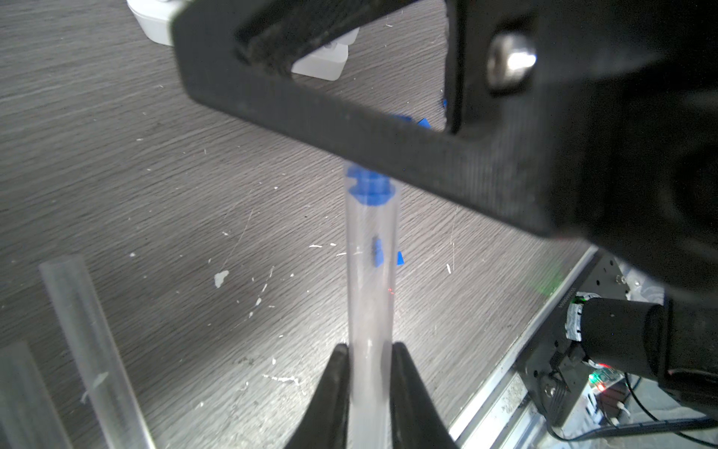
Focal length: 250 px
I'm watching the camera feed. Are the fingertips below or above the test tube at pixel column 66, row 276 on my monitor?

In the shot, the fingertips are below the test tube at pixel column 66, row 276.

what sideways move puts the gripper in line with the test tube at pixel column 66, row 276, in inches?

6.4 in left, roughly.

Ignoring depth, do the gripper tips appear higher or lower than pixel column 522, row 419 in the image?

In the image, the gripper tips appear higher than pixel column 522, row 419.

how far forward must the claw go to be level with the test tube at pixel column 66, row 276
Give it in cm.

About 4.7 cm along the axis.

